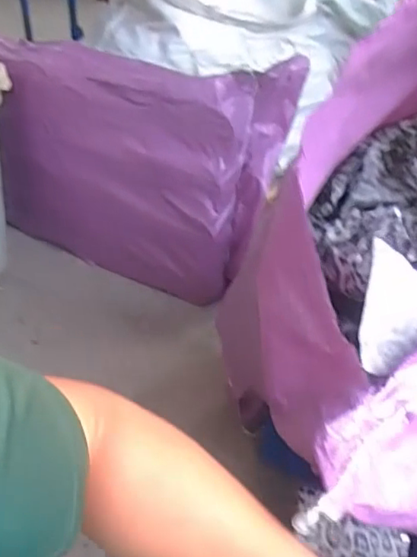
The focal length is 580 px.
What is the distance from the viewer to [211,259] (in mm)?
1388

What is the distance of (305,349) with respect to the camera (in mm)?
498

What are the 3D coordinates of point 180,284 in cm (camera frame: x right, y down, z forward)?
(-6.9, 1.6, 145.5)

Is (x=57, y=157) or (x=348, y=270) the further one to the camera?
(x=57, y=157)

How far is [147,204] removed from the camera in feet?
4.612

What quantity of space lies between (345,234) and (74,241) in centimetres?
107.0

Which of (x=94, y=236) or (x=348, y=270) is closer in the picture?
(x=348, y=270)

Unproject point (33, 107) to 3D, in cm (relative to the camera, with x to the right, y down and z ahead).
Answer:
(-40.0, -38.7, 135.5)

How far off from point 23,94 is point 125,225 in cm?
37.4

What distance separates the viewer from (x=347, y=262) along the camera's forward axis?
0.597 metres

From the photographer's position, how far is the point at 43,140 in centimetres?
137.2

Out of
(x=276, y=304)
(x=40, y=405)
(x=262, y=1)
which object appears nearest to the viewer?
(x=40, y=405)

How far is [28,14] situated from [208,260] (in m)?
1.622

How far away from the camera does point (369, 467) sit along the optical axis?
17.29 inches

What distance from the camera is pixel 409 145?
717 millimetres

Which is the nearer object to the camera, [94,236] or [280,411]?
[280,411]

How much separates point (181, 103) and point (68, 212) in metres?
0.467

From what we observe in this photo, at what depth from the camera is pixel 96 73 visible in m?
1.302

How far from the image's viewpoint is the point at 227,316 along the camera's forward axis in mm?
1089

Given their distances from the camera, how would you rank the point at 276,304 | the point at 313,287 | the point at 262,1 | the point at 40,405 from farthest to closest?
the point at 262,1 → the point at 276,304 → the point at 313,287 → the point at 40,405

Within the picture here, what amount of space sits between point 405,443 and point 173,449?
0.191 meters

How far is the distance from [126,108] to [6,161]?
362mm

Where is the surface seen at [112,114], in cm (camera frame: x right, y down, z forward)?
(-21.3, -36.1, 131.7)
